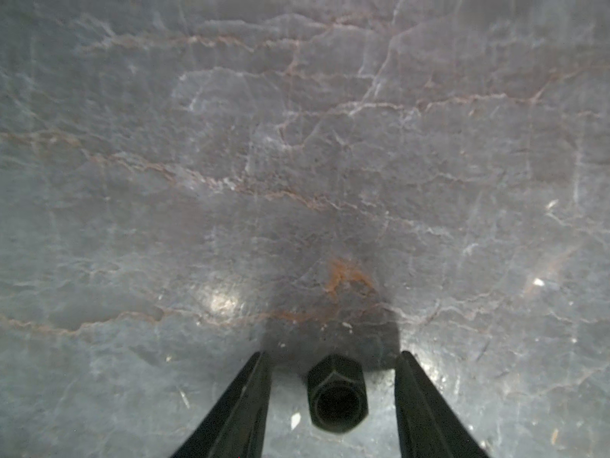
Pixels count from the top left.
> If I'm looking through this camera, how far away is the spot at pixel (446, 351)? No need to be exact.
97 mm
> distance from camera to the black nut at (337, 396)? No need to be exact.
94 mm
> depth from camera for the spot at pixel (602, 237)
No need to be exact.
86 mm
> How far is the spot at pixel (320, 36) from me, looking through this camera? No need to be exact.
81 mm
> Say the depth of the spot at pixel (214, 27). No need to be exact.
82 mm
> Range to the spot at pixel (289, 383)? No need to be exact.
102 mm
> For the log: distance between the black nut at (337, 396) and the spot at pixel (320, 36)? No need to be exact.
116 mm
